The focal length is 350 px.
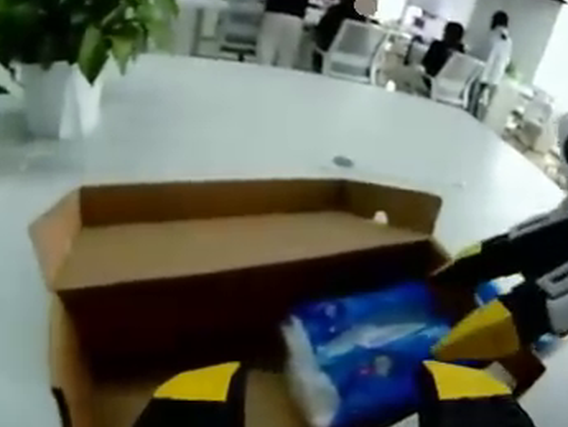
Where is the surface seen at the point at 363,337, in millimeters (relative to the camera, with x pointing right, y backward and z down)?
(51, -220, 83)

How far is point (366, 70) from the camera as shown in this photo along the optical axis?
272.4 cm

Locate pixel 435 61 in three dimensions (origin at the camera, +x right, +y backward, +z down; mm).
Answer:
(1404, -2880, -1465)

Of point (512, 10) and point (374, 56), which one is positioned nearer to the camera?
point (374, 56)

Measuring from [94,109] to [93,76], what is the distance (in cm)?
18.1

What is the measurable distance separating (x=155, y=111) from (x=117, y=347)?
483 mm

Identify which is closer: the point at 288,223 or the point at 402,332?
the point at 402,332

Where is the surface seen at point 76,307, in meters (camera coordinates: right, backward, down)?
(-0.129, -0.180, 0.056)

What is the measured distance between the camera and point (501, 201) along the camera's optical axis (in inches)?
22.56

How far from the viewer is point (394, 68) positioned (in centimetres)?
349.8

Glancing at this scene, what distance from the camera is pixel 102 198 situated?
0.303m

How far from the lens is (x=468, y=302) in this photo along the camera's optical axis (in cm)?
23.9

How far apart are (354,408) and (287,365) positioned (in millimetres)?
63

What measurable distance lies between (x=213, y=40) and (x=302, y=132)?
112.16 inches

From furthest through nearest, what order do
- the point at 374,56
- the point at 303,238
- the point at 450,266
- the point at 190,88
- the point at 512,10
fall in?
the point at 512,10, the point at 374,56, the point at 190,88, the point at 303,238, the point at 450,266

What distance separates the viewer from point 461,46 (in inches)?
110.37

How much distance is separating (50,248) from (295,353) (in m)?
0.176

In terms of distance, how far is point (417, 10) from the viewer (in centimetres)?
319.1

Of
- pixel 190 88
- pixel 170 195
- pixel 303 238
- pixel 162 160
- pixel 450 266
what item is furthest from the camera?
pixel 190 88

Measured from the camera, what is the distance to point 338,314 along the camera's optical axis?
0.766 feet

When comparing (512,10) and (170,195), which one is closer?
(170,195)

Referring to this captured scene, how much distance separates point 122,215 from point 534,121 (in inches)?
189.32

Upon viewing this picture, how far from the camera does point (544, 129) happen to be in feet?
11.303
